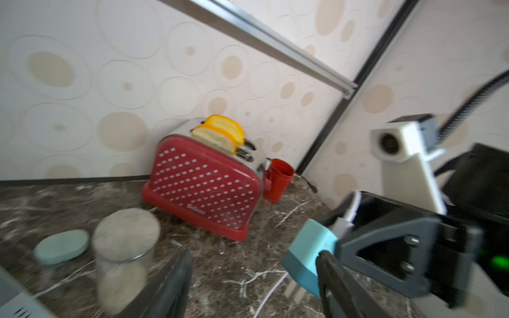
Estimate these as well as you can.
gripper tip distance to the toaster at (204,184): 30 centimetres.
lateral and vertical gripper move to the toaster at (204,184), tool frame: 10 centimetres left / 13 centimetres down.
